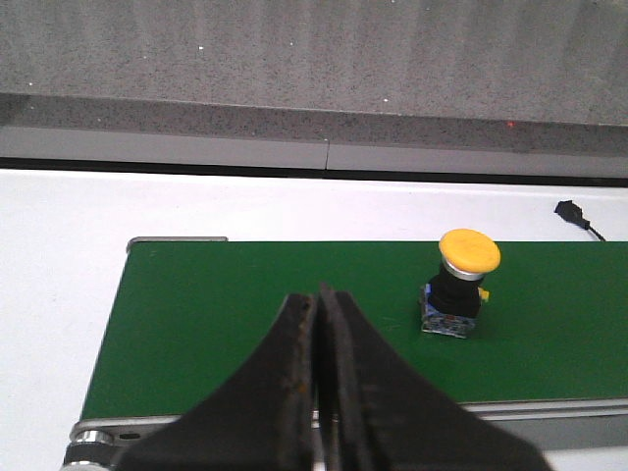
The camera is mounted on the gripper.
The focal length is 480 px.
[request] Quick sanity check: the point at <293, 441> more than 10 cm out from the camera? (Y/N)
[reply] N.
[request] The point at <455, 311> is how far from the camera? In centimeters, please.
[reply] Around 32.4 cm.
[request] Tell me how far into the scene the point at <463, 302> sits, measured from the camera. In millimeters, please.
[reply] Around 320 mm.
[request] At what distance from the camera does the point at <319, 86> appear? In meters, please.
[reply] Around 0.578 m.
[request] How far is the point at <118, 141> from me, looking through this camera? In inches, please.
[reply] Around 21.8 in.
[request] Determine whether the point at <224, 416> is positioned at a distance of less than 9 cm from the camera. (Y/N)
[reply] Y.
